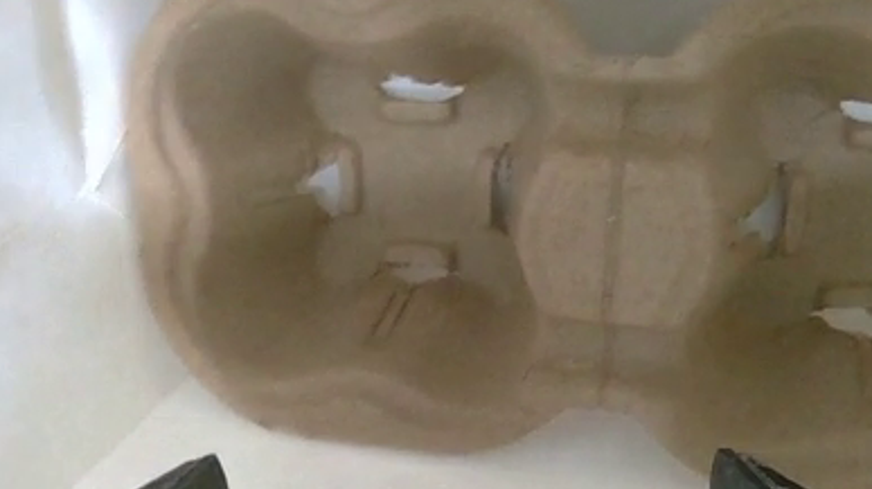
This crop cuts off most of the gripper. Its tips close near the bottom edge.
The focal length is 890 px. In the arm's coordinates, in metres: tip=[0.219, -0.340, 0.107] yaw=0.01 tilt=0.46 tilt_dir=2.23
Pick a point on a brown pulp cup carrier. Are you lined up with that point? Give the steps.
Brown pulp cup carrier: pixel (852, 239)
Where the gripper would land: (527, 359)
Error right in the picture ~ 0.065 m
Error up in the picture ~ 0.014 m
Picture right, in the arm's axes = (cos(yaw), sin(yaw)) = (cos(0.01), sin(0.01)) = (1.000, 0.010)
Picture up, in the arm's axes = (-sin(yaw), cos(yaw)) = (-0.010, 1.000)
Move = error right * picture right + error up * picture up = 0.065 * (1.000, 0.010) + 0.014 * (-0.010, 1.000) = (0.065, 0.015) m
New position = tip + move = (0.219, -0.340) + (0.065, 0.015) = (0.284, -0.325) m
Distance to move = sqrt(0.065**2 + 0.015**2) = 0.067 m
Lined up (within 0.02 m)? 0.067 >= 0.02, so no
